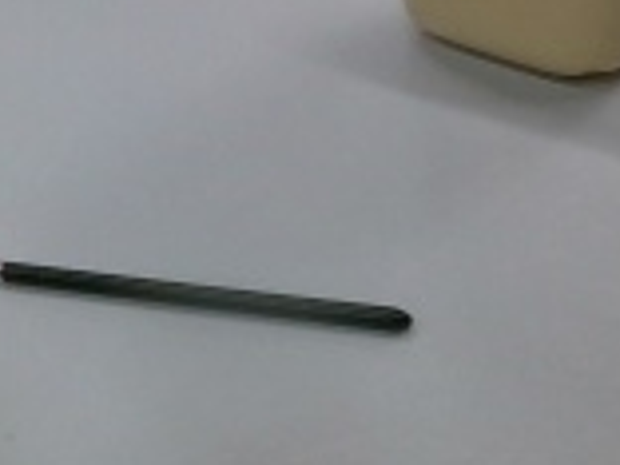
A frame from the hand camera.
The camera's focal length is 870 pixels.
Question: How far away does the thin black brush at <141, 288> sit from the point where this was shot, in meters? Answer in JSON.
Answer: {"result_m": 0.235}

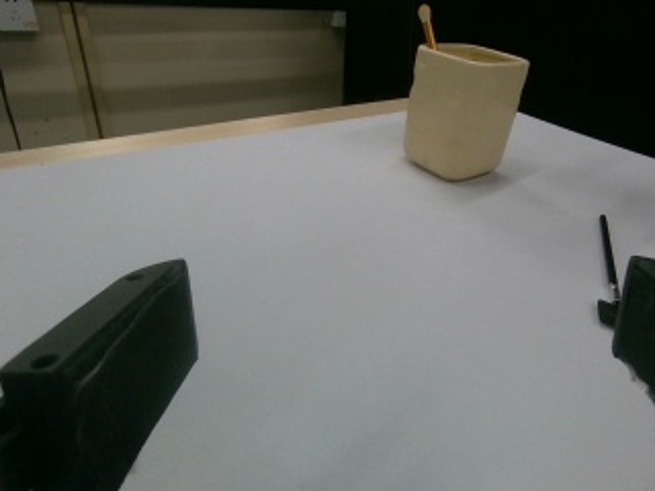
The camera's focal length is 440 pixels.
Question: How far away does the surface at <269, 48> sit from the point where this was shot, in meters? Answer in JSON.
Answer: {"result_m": 1.591}

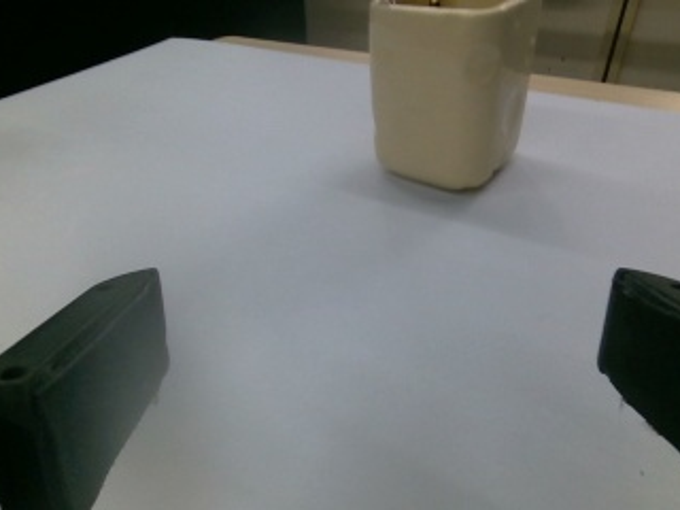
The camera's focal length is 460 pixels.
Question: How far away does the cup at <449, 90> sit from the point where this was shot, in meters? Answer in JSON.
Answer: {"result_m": 0.255}

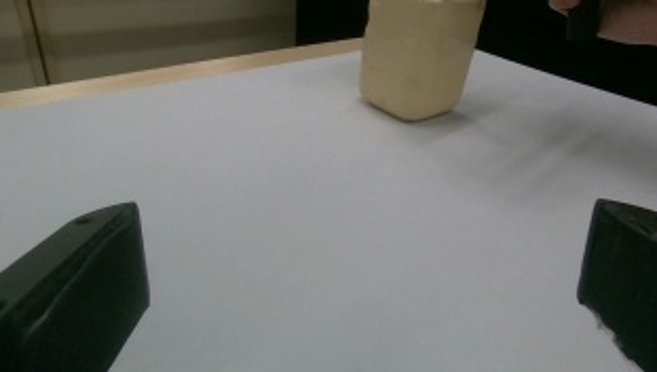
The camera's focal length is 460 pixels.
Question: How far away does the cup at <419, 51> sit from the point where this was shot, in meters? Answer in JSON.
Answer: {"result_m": 0.388}

